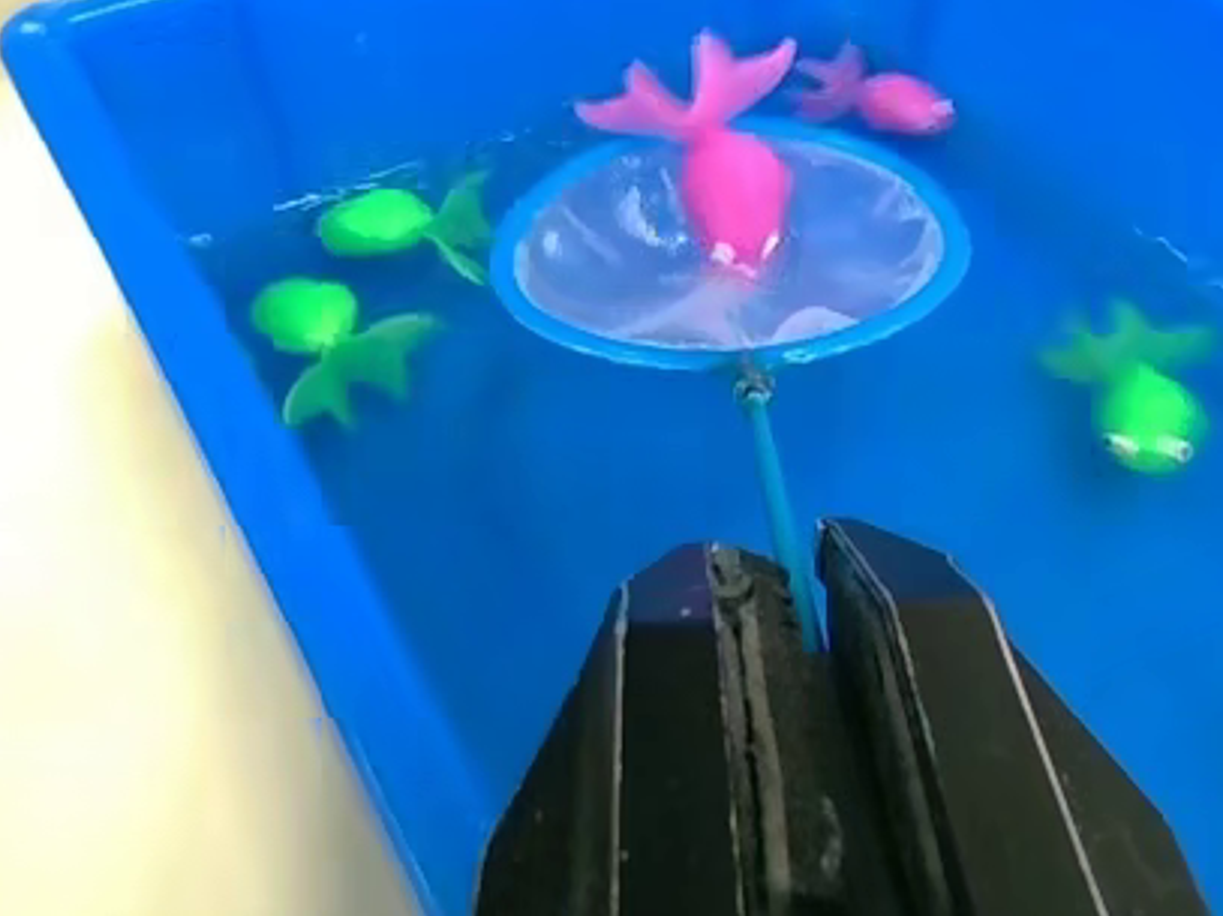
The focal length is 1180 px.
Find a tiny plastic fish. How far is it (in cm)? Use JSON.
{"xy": [1149, 418], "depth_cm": 21.6}
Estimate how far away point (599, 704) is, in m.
0.069
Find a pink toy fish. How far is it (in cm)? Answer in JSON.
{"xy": [896, 103], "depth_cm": 27.4}
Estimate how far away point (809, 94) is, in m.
0.283
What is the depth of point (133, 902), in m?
0.186
